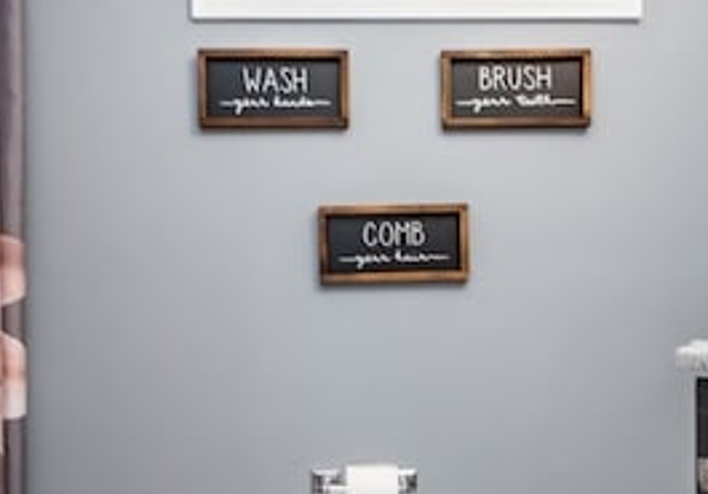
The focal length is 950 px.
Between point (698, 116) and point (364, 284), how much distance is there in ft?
2.53

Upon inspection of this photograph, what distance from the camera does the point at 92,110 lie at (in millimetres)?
2021

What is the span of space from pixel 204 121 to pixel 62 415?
2.15 ft

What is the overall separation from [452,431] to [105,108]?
3.15ft

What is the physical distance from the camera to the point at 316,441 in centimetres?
194

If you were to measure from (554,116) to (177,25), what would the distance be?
0.78m

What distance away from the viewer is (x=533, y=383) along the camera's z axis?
6.29ft

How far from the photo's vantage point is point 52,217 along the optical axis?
2009mm

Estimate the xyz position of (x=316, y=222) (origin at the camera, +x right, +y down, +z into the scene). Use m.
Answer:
(-0.07, -0.05, 1.97)

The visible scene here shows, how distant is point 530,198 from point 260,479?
31.3 inches

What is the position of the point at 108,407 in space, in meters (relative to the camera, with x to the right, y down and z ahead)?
(-0.49, 0.33, 1.98)

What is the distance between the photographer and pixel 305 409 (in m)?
1.95

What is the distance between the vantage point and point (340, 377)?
6.39ft

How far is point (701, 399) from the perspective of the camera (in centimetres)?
99

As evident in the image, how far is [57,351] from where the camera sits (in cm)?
199

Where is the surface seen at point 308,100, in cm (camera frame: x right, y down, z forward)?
(-8, -29, 197)

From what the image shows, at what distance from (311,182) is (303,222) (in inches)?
3.3

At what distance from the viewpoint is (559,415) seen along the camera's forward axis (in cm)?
191
